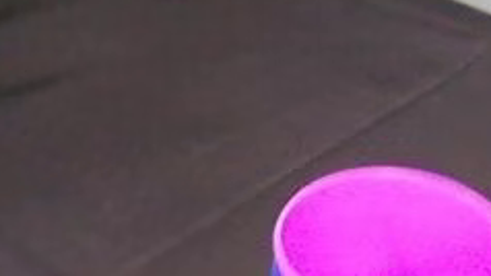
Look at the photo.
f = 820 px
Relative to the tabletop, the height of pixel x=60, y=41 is 0 cm.
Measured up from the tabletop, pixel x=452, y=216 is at 9 cm.
